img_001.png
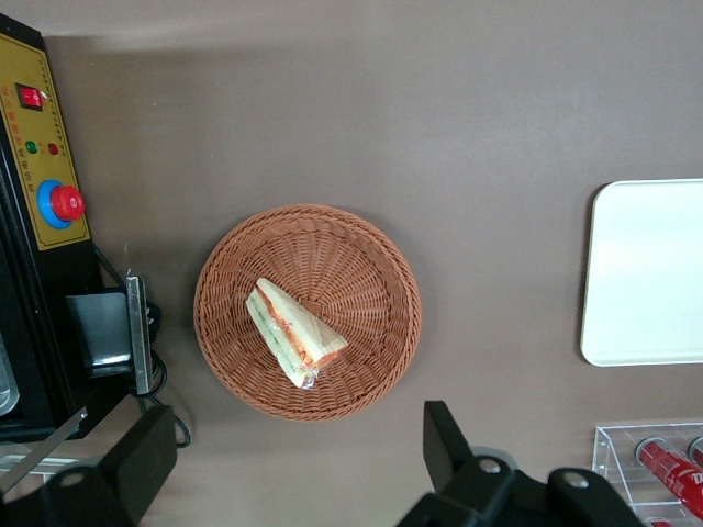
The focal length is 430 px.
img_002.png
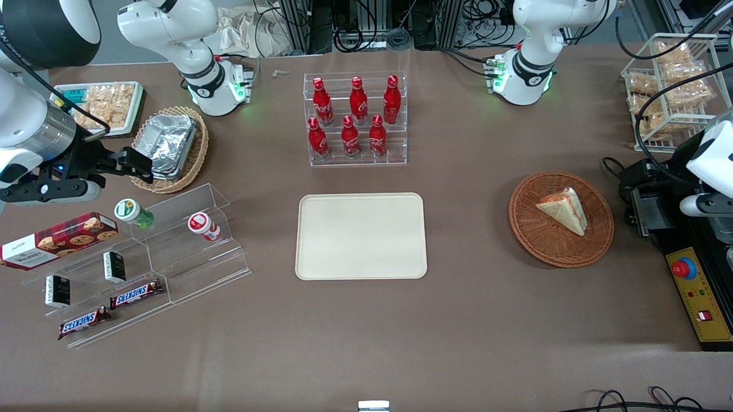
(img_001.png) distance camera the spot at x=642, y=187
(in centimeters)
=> 56.7
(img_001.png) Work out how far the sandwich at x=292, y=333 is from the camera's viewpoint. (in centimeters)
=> 51.3
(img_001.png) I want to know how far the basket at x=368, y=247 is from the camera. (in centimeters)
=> 55.4
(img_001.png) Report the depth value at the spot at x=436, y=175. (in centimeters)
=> 56.5
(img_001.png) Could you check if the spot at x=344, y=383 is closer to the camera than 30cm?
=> No
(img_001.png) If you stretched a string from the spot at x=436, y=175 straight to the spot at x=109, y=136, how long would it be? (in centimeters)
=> 43.1
